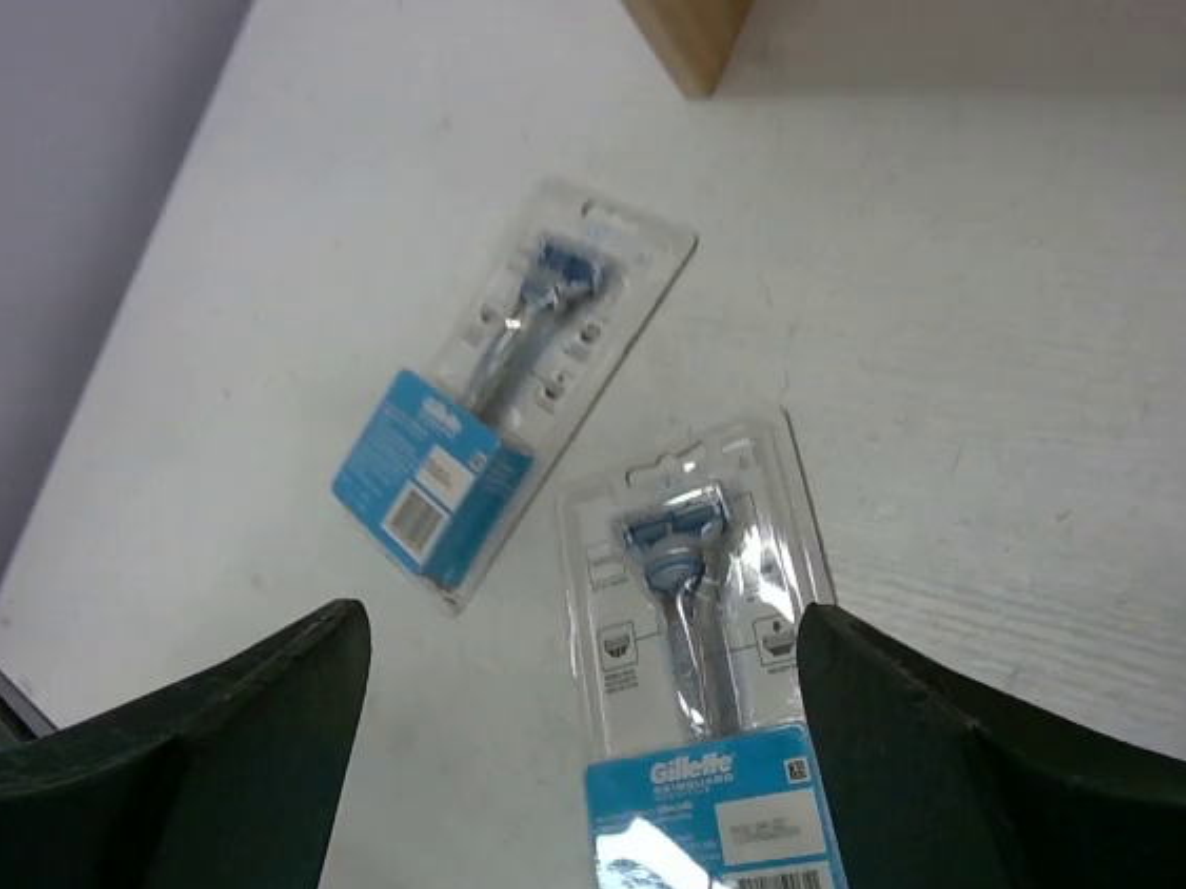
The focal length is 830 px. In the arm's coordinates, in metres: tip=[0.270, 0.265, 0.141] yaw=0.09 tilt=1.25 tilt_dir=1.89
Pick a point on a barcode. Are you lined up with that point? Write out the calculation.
Barcode: at (411, 521)
Where the gripper would land if lowered vertically: (830, 680)
Error right in the picture ≈ -0.174 m
Error up in the picture ≈ 0.076 m
Picture right, in the arm's axes = (cos(yaw), sin(yaw)) = (cos(0.09), sin(0.09)) = (0.996, 0.090)
Picture up, in the arm's axes = (-sin(yaw), cos(yaw)) = (-0.090, 0.996)
Move = error right × picture right + error up × picture up = -0.174 × (0.996, 0.090) + 0.076 × (-0.090, 0.996) = (-0.180, 0.060) m
New position = tip + move = (0.270, 0.265) + (-0.180, 0.060) = (0.090, 0.325) m
Length of the move = √((-0.180)² + 0.060²) = 0.190 m
Lined up (within 0.02 m)? 0.190 ≥ 0.02, so no
